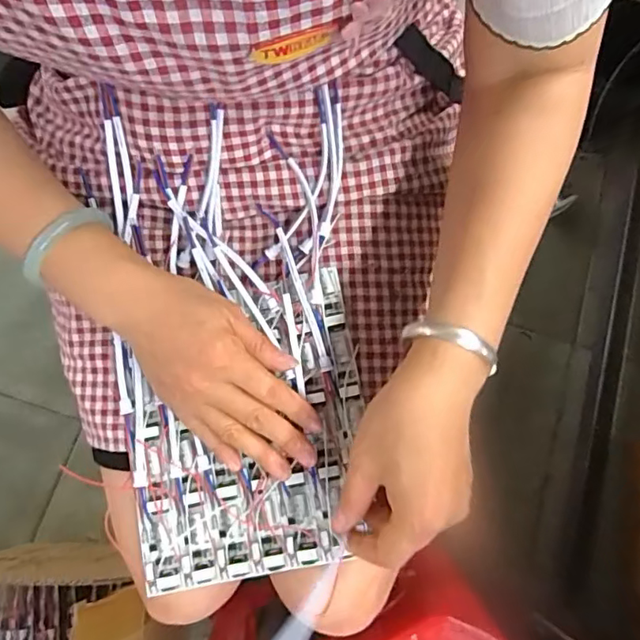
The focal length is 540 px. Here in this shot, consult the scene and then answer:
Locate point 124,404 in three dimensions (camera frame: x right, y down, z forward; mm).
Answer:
(-145, 62, 403)

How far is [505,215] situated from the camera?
12.77 inches

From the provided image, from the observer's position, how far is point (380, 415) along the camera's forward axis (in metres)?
0.316

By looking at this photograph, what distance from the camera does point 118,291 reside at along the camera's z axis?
0.364 meters

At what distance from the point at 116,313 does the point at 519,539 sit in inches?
31.91

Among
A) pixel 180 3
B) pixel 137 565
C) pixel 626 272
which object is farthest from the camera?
pixel 626 272

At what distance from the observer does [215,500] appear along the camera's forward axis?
40.2 centimetres

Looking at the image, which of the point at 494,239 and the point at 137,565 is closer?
the point at 494,239

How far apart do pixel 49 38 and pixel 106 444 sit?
28.6 centimetres

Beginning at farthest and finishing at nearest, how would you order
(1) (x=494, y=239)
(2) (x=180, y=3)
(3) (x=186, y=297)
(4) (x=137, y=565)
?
(4) (x=137, y=565), (3) (x=186, y=297), (1) (x=494, y=239), (2) (x=180, y=3)

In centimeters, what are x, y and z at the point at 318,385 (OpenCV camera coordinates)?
(-0.1, 4.9, 40.8)

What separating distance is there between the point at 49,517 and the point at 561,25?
39.22 inches

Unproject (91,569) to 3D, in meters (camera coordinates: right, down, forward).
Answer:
(-0.295, 0.322, 0.701)

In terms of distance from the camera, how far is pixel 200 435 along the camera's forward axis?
0.386 meters

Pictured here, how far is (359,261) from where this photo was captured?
0.417m

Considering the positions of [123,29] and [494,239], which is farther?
[494,239]

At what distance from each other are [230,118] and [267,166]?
0.151 ft

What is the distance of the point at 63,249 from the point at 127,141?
9.1 centimetres

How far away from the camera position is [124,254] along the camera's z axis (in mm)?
367

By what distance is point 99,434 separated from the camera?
42.3 centimetres

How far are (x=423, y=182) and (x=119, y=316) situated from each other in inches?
9.78

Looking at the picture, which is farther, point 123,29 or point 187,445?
point 187,445

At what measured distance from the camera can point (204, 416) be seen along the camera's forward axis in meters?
0.375
